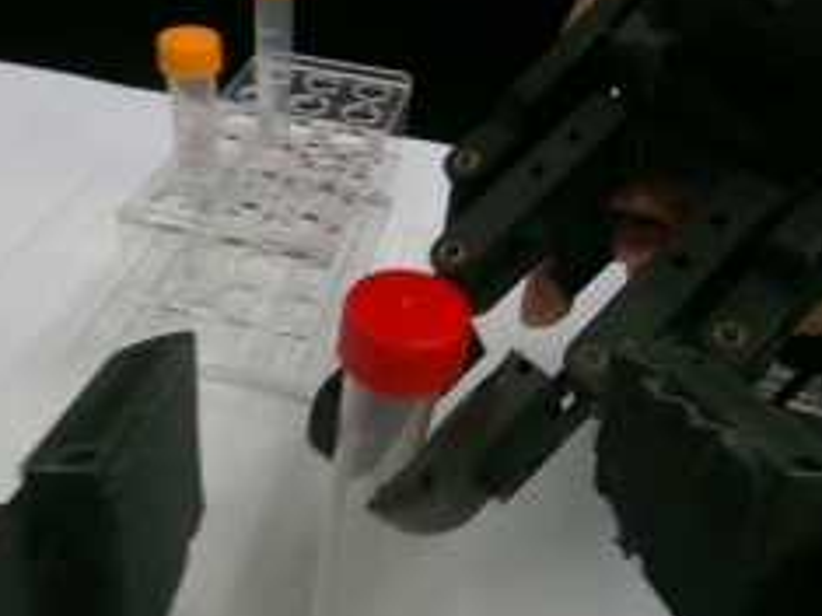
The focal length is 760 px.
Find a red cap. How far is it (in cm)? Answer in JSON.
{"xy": [407, 309], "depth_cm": 12.4}
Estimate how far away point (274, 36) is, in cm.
34.7
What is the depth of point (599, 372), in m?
0.134
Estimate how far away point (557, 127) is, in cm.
16.1
